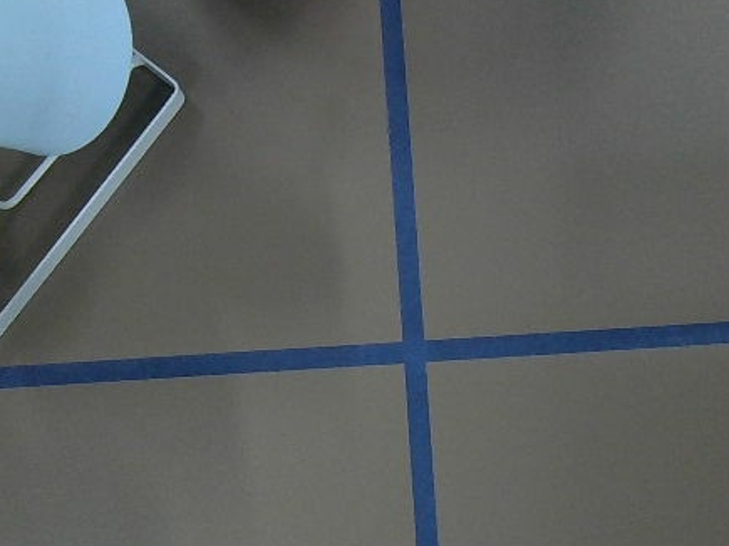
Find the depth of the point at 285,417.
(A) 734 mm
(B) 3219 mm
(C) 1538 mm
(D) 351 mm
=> (D) 351 mm
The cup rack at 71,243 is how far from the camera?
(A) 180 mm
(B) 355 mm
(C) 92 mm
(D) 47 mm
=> (B) 355 mm
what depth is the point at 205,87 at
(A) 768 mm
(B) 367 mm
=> (B) 367 mm
